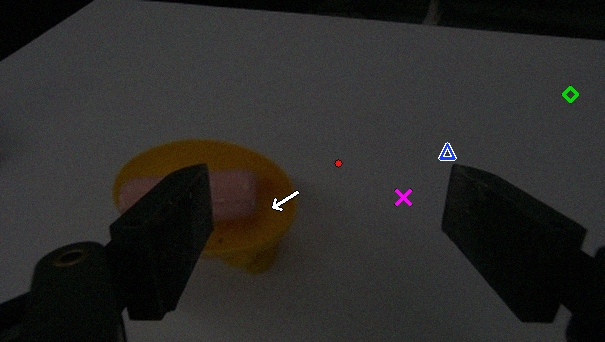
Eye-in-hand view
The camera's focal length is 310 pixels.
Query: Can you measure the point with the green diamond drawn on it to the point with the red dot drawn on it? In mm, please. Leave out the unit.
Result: 211
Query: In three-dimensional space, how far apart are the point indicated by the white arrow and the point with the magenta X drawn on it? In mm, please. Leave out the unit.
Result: 102
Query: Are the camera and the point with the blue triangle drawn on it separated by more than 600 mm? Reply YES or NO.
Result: NO.
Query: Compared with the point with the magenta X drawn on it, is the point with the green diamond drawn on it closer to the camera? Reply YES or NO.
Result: NO.
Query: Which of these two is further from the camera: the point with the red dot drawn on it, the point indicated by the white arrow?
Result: point with the red dot drawn on it
